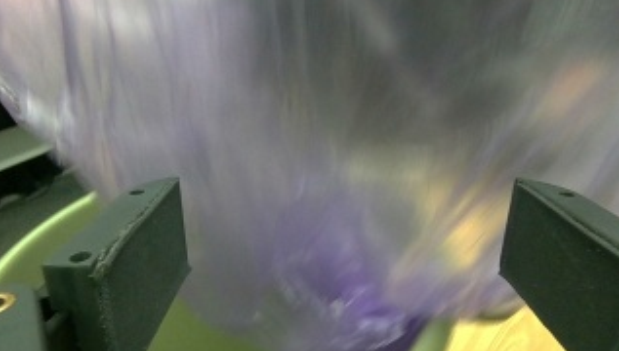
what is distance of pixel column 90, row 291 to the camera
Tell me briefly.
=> About 6.5 cm.
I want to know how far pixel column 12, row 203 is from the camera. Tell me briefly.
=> Roughly 197.9 cm.
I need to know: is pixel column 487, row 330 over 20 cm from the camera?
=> yes
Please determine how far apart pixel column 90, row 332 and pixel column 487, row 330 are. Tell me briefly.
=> My estimate is 39.6 cm.
